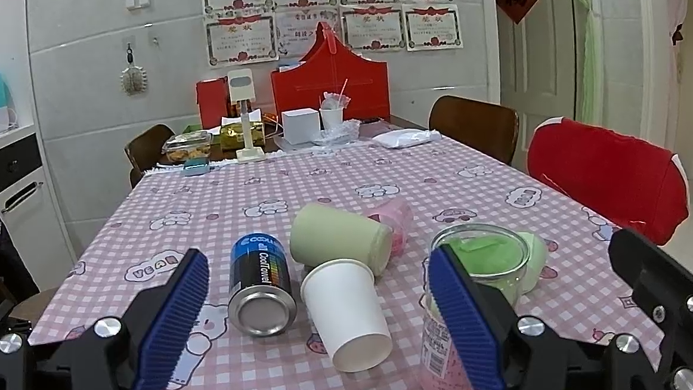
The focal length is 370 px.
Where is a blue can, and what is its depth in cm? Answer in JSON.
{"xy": [262, 285], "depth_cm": 32.2}
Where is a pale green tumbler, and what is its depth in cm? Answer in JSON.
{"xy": [339, 238], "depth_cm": 40.8}
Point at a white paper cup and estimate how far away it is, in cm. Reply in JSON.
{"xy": [350, 318], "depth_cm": 28.3}
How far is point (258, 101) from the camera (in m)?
1.469
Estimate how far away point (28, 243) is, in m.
1.111
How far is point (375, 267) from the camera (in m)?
0.400
